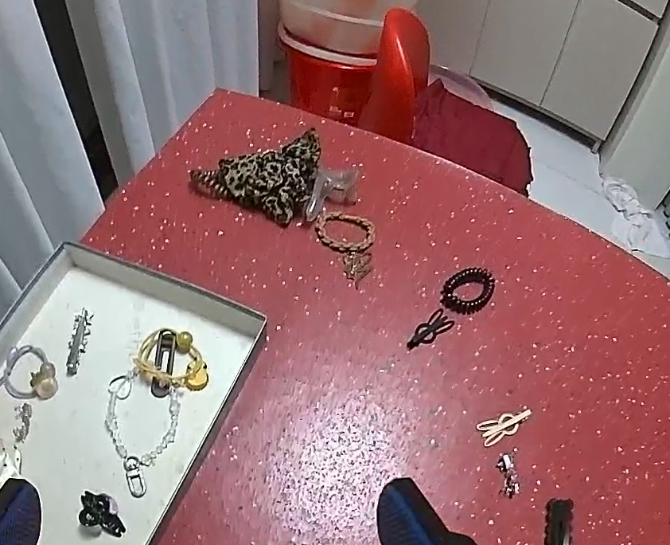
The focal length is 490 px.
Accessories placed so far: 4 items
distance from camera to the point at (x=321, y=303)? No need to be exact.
44 cm
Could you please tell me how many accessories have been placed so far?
4 items
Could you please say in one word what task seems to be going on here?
Sorting
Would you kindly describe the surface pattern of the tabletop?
The tabletop is red with small pale speckles scattered across it.
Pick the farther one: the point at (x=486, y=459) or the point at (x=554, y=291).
The point at (x=554, y=291)
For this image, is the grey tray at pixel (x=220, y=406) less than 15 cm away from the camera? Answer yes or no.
No
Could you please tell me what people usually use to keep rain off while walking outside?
An umbrella
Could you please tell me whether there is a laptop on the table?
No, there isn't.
